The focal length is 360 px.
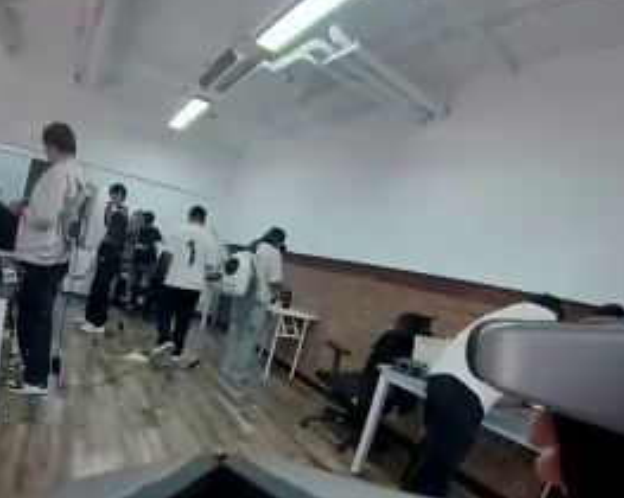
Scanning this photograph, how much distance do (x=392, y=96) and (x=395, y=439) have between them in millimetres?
2855

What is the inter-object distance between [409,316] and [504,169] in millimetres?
1339

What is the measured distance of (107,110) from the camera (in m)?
4.813

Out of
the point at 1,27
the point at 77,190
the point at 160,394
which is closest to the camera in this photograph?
the point at 77,190

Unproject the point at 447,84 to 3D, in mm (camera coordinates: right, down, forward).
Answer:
(1290, -1514, 3244)

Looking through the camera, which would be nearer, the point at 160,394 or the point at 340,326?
the point at 160,394

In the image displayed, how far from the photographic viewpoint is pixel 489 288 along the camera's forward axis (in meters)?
2.625

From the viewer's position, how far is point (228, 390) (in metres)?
3.056

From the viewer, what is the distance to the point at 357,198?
12.658ft

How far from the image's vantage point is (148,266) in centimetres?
522.2

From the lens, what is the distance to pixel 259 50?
276.7cm

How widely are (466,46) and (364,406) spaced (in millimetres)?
2901

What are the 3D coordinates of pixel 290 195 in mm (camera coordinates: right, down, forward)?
(-275, -721, 4815)

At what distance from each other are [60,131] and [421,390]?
266.5 centimetres

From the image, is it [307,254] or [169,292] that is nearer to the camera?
[169,292]

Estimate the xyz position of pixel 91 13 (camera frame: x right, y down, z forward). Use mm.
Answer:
(-2082, -2513, 2849)

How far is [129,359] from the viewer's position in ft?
9.988

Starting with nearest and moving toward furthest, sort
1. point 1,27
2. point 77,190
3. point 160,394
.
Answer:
point 77,190
point 160,394
point 1,27

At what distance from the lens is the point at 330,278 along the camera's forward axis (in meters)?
3.978

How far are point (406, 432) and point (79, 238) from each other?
2891 mm

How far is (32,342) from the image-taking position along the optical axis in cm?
172.7

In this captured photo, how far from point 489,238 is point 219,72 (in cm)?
268.2
